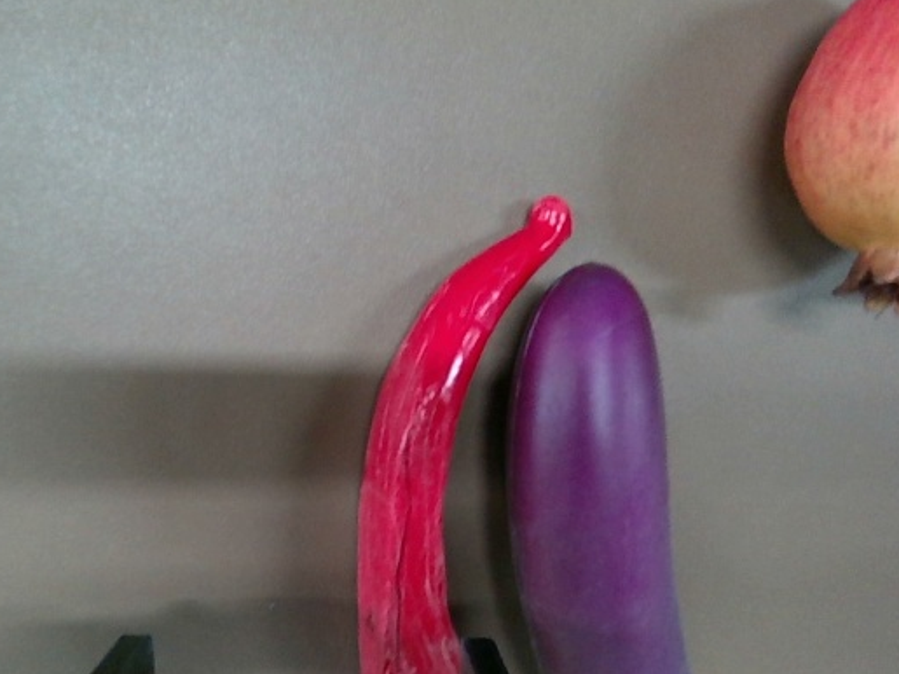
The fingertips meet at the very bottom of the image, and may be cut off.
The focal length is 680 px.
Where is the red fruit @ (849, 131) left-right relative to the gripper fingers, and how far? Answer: Seen from the wrist camera, the red fruit @ (849, 131) is offset from the fingertips by 0.123m right.
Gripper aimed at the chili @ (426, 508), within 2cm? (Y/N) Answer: N.
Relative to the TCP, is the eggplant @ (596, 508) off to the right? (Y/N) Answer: Y.
